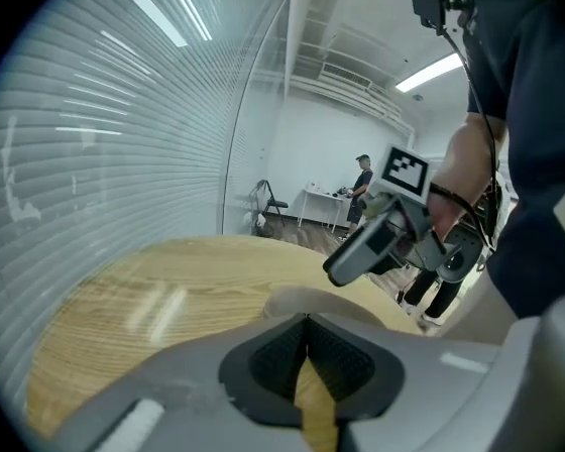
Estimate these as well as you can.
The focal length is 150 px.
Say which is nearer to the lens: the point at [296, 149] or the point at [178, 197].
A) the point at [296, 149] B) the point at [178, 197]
B

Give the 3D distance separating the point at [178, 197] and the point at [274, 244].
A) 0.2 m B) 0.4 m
B

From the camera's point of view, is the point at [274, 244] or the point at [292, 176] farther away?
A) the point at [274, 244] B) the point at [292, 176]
B

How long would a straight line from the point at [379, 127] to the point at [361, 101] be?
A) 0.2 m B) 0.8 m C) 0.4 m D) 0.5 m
B

